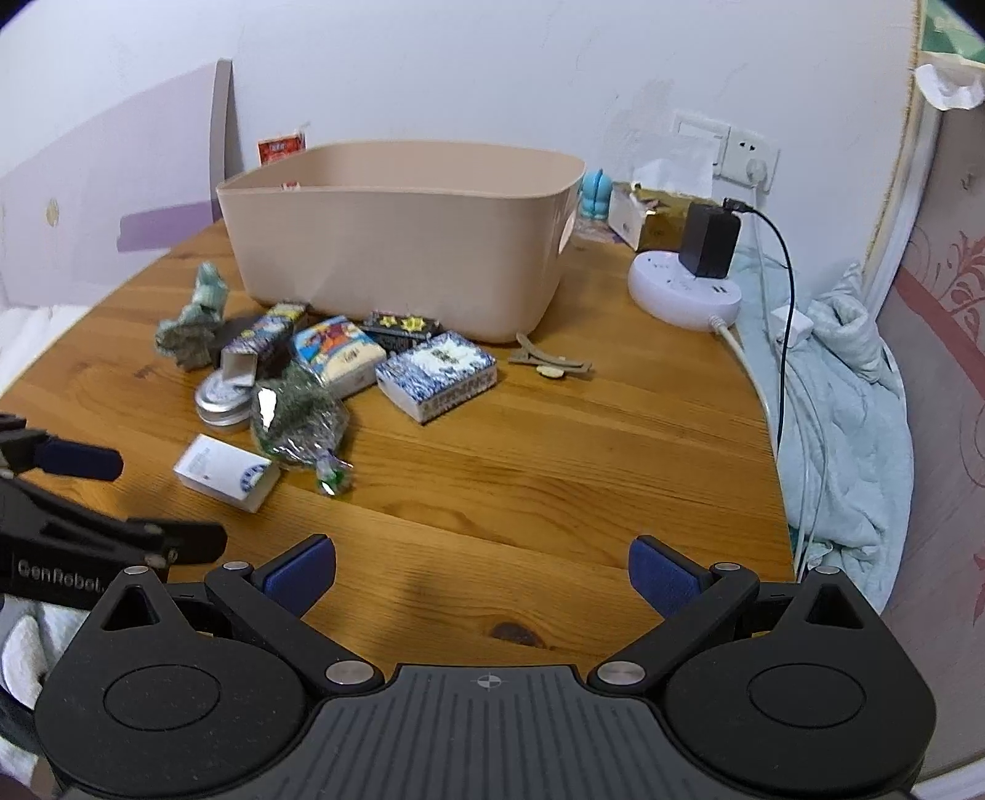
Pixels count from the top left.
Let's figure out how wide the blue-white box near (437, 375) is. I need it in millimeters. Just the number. 67
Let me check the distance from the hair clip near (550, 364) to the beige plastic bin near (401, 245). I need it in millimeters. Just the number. 129
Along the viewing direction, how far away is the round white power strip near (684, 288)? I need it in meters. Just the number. 0.364
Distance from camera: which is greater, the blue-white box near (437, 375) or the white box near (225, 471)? blue-white box
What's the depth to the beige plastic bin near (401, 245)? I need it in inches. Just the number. 11.1
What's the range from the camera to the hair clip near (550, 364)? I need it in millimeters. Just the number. 313
